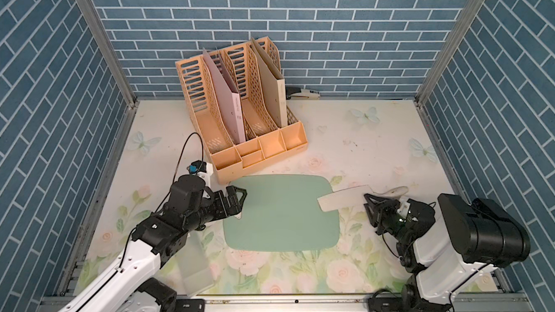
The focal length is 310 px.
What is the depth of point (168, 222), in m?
0.607
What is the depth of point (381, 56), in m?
1.121
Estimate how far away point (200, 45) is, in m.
1.079
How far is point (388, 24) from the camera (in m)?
1.023
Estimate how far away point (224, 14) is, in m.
0.990
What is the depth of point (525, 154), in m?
0.779
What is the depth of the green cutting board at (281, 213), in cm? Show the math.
True size ≈ 24.8 cm
Edge pixels: (281, 174), (281, 252)
Size in pixels = 252 - 174 = 78 px
Depth = focal length · true size / size in pixels = 310 · 24.8 / 78 = 98.6 cm
